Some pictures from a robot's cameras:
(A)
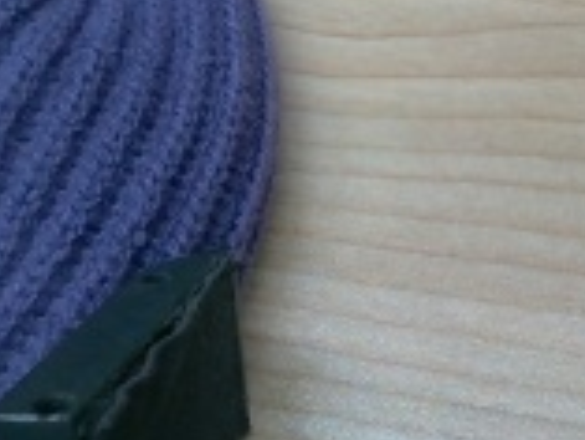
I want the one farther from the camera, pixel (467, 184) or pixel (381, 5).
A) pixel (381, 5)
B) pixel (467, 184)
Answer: A) pixel (381, 5)
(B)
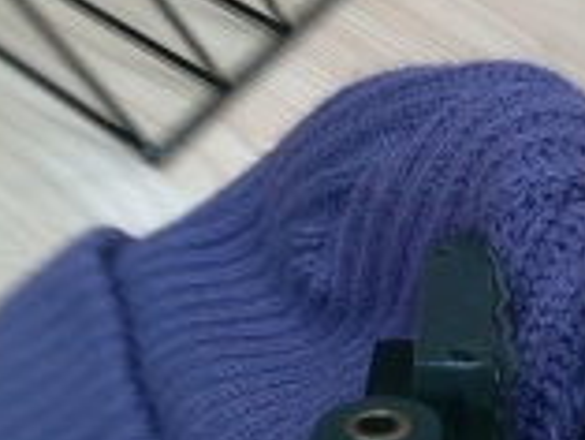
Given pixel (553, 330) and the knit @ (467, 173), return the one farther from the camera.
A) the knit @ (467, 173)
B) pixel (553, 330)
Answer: A) the knit @ (467, 173)
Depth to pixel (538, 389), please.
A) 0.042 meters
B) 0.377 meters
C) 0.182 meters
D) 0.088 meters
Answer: D) 0.088 meters
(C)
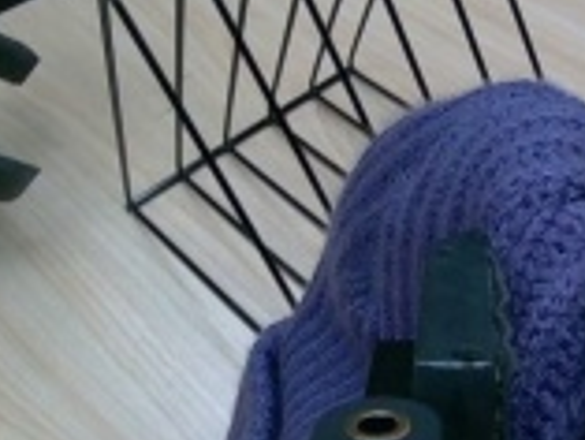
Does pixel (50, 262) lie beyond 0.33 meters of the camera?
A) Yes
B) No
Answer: A) Yes
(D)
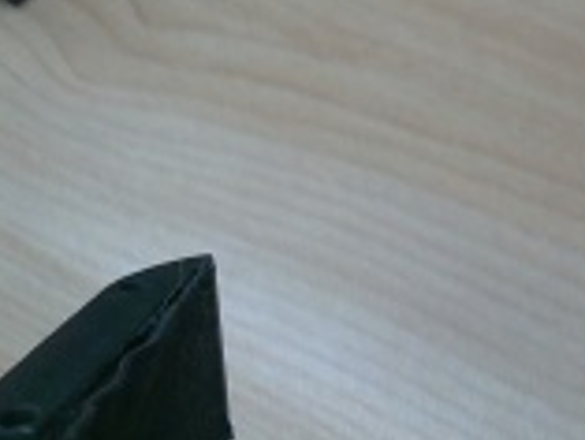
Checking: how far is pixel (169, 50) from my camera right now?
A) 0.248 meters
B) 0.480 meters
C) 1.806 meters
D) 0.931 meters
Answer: A) 0.248 meters
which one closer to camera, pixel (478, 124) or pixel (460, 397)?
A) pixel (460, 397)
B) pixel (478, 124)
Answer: A) pixel (460, 397)
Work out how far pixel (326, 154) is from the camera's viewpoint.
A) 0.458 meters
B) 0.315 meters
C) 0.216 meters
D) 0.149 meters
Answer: C) 0.216 meters
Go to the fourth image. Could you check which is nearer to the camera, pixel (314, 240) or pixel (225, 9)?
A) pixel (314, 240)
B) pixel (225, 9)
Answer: A) pixel (314, 240)
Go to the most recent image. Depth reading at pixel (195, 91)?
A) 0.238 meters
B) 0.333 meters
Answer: A) 0.238 meters
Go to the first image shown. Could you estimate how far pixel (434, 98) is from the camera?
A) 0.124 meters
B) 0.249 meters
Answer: A) 0.124 meters
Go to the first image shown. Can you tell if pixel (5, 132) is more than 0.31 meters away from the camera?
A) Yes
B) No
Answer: B) No
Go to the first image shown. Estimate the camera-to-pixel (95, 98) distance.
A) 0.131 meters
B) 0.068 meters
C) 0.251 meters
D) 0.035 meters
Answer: A) 0.131 meters
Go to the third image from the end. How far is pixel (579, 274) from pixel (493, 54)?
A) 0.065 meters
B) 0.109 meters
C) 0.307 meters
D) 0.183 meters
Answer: D) 0.183 meters
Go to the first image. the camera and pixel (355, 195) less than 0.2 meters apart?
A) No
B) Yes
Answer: B) Yes
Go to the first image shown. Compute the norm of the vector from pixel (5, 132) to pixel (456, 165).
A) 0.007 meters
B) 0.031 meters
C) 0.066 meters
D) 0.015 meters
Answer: C) 0.066 meters
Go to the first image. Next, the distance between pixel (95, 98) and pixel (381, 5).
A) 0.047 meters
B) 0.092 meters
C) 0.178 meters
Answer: A) 0.047 meters
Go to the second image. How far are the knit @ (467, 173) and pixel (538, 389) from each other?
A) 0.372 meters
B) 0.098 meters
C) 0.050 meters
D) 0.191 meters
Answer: C) 0.050 meters
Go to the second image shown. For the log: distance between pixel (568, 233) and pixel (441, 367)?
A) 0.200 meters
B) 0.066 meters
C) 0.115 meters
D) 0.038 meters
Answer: D) 0.038 meters
